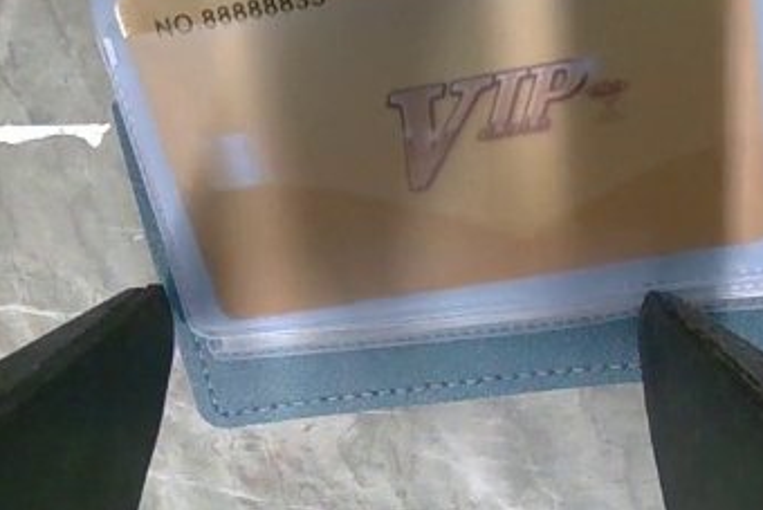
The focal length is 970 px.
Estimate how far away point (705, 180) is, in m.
0.137
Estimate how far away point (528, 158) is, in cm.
13.8
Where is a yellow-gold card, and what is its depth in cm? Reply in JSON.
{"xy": [447, 124], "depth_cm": 13.7}
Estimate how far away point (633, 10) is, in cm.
12.8
